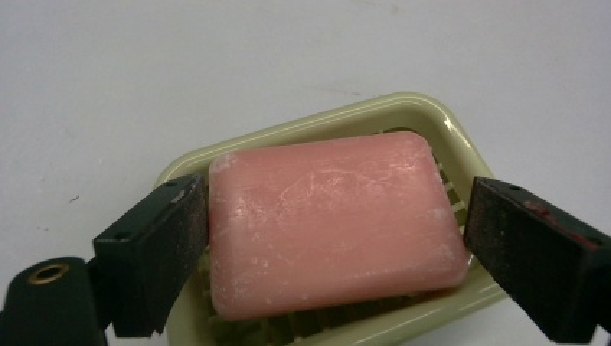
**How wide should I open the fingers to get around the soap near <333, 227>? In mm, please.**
50 millimeters.

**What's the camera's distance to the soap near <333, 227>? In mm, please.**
93 millimeters.

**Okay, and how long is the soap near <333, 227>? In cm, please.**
7.3 centimeters.

